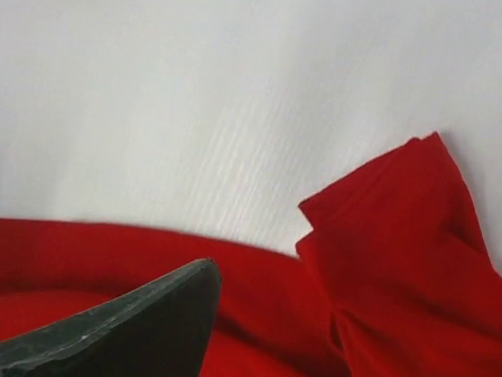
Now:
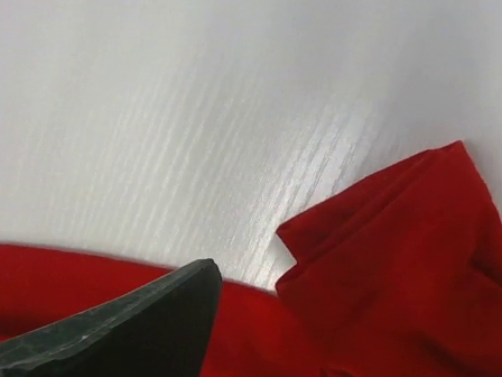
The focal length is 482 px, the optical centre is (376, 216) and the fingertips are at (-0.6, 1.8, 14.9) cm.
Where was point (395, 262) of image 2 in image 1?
[387, 227]
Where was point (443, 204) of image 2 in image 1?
[423, 180]
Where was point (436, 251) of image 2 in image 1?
[418, 218]
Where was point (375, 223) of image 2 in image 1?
[373, 197]
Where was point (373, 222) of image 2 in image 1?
[371, 196]
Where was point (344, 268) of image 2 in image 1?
[349, 232]
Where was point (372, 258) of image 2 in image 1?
[370, 224]
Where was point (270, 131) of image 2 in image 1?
[297, 129]
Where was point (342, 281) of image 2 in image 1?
[347, 242]
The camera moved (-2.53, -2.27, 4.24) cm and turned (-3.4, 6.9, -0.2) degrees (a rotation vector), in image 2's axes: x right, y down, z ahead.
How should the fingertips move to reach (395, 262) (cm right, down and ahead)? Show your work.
Same point in image 1: (387, 227)
Lens distortion: small
Corrected for the turn = (387, 227) rotated by (3.4, -6.9, 0.2) degrees = (329, 198)
Parallax in x = 329 - 395 = -66 px
Pixels from centre = 329 - 376 = -47 px
Depth = (focal length * move right - pixels from centre * move ahead) / parallax = (482 * (-2.53) - (-47) * 4.24) / (-66) = (-1219.46 - (-199.28)) / (-66) = -1020.18 / (-66) = 15.5 cm
Right of the camera = (x - centre x) * depth / focal length = (395 - 376) * 15.5 / 482 = 0.6 cm
Down from the camera = (y - centre y) * depth / focal length = (262 - 216) * 15.5 / 482 = 1.5 cm
Offset = (right, down, depth) - fingertips = (0.6, 1.5, 15.5) - (-0.6, 1.8, 14.9) = (1.2, -0.3, 0.6) cm
Between the fingers? maybe
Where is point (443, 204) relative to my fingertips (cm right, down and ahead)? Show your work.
Same point in image 1: (423, 180)
Lens distortion: small
Corrected for the turn = (423, 180) rotated by (3.4, -6.9, 0.2) degrees = (365, 151)
Parallax in x = 365 - 443 = -78 px
Pixels from centre = 365 - 376 = -11 px
Depth = (focal length * move right - pixels from centre * move ahead) / parallax = (482 * (-2.53) - (-11) * 4.24) / (-78) = (-1219.46 - (-46.64)) / (-78) = -1172.82 / (-78) = 15.0 cm
Right of the camera = (x - centre x) * depth / focal length = (443 - 376) * 15.0 / 482 = 2.1 cm
Down from the camera = (y - centre y) * depth / focal length = (204 - 216) * 15.0 / 482 = -0.4 cm
Offset = (right, down, depth) - fingertips = (2.1, -0.4, 15.0) - (-0.6, 1.8, 14.9) = (2.7, -2.2, 0.1) cm
Between the fingers? no
